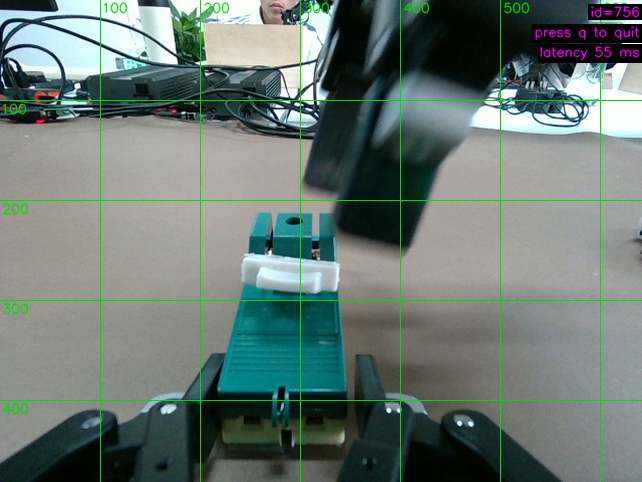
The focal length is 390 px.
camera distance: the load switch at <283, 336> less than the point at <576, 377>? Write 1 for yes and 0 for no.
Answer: 1
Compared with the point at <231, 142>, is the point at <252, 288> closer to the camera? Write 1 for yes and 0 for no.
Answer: 1
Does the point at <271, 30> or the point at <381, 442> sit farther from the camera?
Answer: the point at <271, 30>
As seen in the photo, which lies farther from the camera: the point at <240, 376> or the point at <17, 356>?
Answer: the point at <17, 356>
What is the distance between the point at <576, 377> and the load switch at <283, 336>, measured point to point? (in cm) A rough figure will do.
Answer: 13 cm
